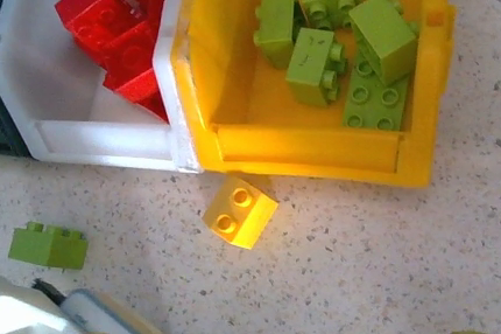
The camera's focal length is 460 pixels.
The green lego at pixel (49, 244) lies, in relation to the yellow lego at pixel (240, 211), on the left side of it in the image.
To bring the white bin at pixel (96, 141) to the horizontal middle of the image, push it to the right.
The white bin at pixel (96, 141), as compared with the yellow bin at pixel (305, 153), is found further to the left in the image.
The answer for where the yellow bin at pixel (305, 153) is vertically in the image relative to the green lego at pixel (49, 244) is up.
